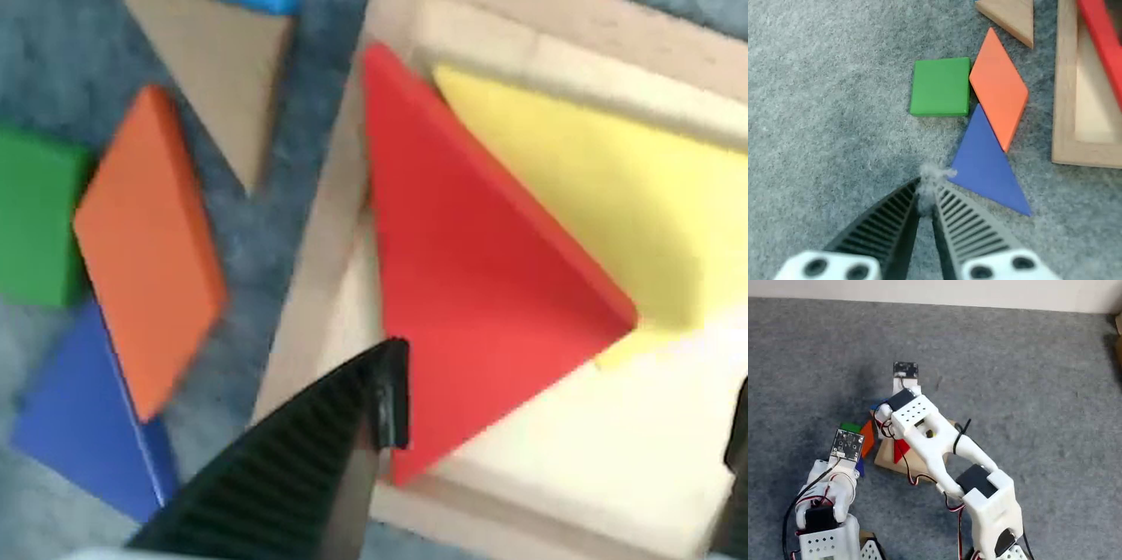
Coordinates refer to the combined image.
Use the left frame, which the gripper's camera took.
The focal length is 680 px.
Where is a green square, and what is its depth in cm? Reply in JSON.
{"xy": [16, 211], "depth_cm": 14.0}
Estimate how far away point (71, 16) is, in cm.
13.6
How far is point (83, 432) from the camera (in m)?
0.156
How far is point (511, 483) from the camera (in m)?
0.159
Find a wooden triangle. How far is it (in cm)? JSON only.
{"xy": [211, 60], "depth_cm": 12.7}
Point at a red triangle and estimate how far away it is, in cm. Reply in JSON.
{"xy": [476, 272], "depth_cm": 12.8}
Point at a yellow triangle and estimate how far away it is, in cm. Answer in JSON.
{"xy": [680, 202], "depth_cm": 12.6}
